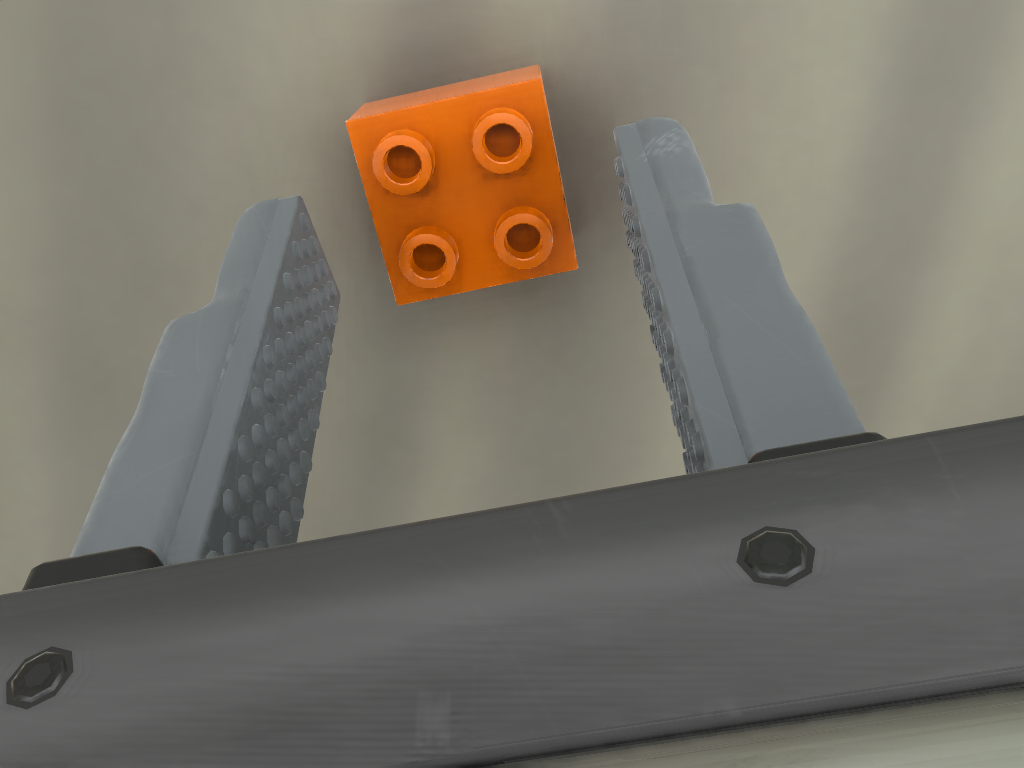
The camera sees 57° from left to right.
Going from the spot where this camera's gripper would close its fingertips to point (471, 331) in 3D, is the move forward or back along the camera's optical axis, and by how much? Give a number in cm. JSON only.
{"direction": "forward", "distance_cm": 3.4}

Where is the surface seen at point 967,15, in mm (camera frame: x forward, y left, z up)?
(159, -77, 62)

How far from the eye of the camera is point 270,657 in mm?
62

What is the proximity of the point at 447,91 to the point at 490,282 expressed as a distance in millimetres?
32

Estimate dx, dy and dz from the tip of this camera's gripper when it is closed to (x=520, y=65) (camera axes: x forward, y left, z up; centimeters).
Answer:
(1.3, -0.8, 2.8)

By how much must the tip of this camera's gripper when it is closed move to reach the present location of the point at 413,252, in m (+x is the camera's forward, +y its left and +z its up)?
(0.007, 0.010, -0.005)

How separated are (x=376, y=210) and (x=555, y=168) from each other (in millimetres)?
30

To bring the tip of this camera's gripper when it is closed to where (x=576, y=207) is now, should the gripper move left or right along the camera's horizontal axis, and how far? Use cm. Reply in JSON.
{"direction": "right", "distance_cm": 1.9}

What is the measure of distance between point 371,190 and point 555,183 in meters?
0.030

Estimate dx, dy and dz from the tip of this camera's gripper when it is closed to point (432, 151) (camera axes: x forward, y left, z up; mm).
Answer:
(0, 6, 10)

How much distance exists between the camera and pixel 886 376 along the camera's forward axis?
0.187 metres

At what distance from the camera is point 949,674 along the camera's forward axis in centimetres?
5.2

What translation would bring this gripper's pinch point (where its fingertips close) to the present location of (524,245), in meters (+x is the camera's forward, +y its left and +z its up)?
(0.006, -0.009, -0.004)

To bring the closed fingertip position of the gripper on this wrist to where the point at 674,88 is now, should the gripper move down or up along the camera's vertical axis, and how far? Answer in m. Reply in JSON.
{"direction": "up", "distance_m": 0.025}

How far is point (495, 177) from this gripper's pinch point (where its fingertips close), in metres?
0.008

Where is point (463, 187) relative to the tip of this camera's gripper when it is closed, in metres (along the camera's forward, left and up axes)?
(0.003, 0.001, 0.005)

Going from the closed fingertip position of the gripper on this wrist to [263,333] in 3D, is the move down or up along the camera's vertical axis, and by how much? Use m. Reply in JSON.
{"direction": "down", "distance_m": 0.020}

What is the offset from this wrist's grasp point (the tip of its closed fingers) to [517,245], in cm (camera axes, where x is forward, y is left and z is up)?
(0.6, -0.8, -0.4)

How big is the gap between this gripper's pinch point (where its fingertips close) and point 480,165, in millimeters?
9

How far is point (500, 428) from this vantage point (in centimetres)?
19.3
